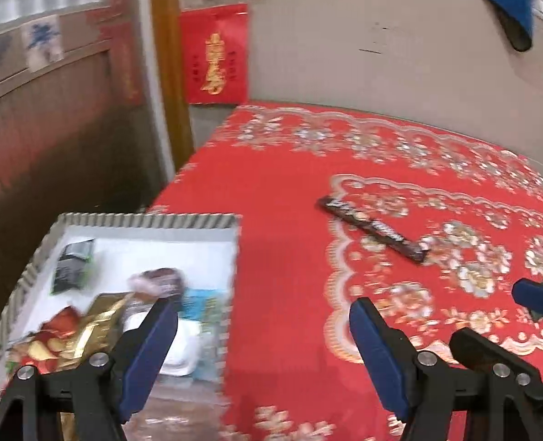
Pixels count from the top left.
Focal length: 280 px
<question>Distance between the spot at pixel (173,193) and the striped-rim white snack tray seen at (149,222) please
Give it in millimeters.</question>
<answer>They're about 95 mm apart.</answer>
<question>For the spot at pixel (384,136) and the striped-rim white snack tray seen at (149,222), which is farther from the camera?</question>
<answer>That would be the spot at pixel (384,136).</answer>
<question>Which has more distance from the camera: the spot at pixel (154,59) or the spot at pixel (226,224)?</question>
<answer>The spot at pixel (154,59) sits farther back.</answer>
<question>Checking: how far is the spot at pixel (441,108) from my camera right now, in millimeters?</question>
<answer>It's roughly 590 mm from the lens.</answer>
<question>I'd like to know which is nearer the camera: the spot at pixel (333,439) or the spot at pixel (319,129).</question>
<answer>The spot at pixel (333,439) is closer.</answer>
